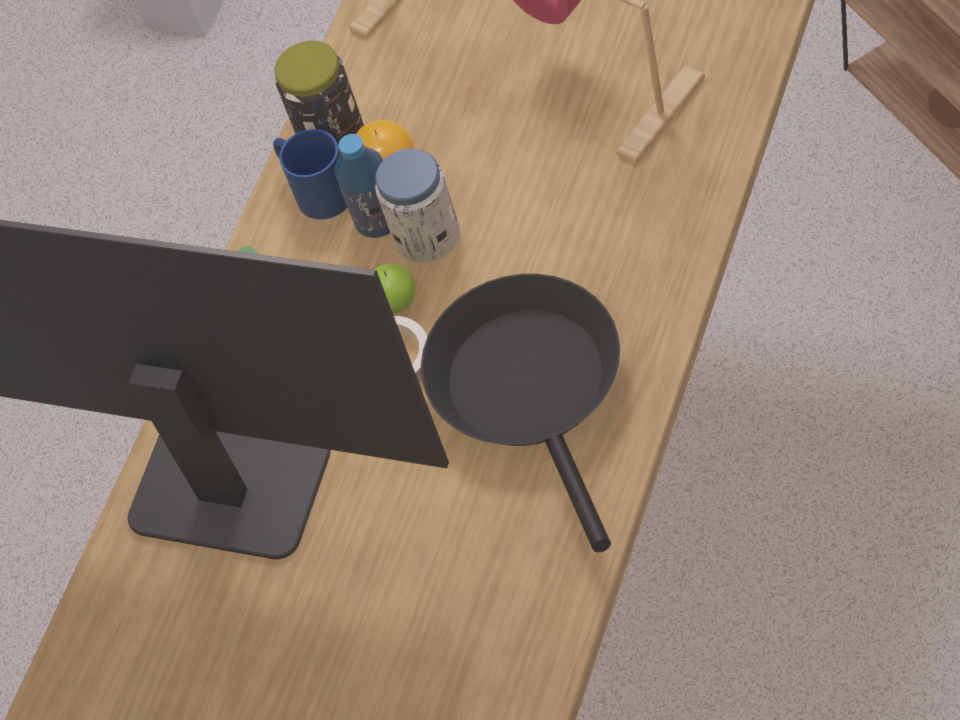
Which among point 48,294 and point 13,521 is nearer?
point 48,294

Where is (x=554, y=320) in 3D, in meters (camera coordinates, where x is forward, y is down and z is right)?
(2.563, -0.048, 0.091)

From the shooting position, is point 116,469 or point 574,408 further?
point 116,469

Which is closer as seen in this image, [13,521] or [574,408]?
[574,408]

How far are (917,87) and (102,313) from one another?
1.782 metres

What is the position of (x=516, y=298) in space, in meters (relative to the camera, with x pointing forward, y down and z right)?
(2.570, -0.075, 0.045)

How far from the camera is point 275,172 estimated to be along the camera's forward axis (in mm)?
2768

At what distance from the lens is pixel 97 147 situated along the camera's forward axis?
3785 mm

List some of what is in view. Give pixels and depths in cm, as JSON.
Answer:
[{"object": "pan", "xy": [525, 370], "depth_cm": 253.1}, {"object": "jar", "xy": [417, 205], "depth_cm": 254.7}]

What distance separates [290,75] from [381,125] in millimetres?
131

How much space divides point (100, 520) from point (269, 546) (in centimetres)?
22.4

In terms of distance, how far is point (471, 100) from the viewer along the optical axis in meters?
2.775

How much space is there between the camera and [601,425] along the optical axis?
2.477m

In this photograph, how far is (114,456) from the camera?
3.423m

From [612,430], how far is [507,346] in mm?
178

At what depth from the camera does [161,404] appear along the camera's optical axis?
2.306 metres

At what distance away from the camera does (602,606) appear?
2.352 meters

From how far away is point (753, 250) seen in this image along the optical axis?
134.69 inches
